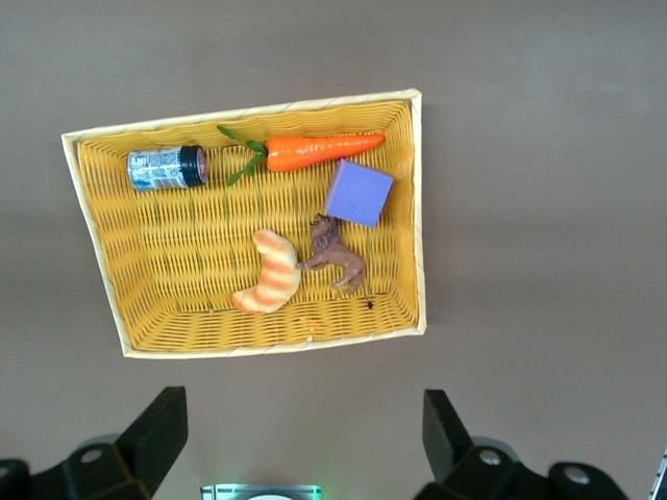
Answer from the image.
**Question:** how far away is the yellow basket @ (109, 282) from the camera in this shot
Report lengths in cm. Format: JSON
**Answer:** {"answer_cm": 48.1}

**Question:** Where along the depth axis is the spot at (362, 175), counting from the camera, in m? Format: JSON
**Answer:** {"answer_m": 0.454}

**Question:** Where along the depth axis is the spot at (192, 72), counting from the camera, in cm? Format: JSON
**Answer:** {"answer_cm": 47.5}

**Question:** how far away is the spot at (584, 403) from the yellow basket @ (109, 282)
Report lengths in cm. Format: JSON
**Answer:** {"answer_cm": 68.8}

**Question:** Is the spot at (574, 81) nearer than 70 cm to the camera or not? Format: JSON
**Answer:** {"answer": true}

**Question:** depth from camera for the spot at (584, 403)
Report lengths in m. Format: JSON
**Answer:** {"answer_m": 0.607}

